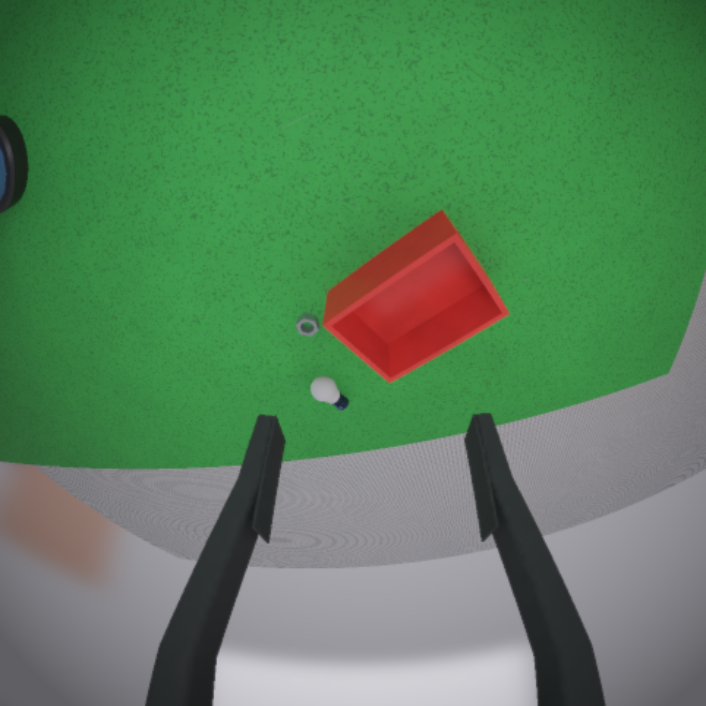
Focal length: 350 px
**What's the camera's distance to the bulb at (328, 393)?**
~30.5 cm.

**From the spot at (626, 251), how far is the nut at (305, 328)?**
~28.1 cm.

**Tell me the distance from the camera to the tray at (415, 301).**
~25.9 cm.

